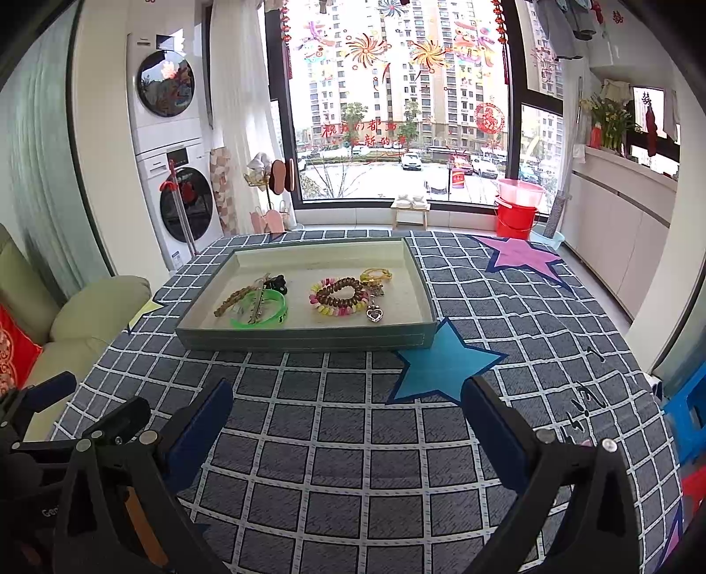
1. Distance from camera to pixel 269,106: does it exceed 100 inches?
no
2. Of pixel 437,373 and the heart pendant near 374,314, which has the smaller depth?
pixel 437,373
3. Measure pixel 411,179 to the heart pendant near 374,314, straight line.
75.5 inches
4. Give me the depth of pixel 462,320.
11.8 inches
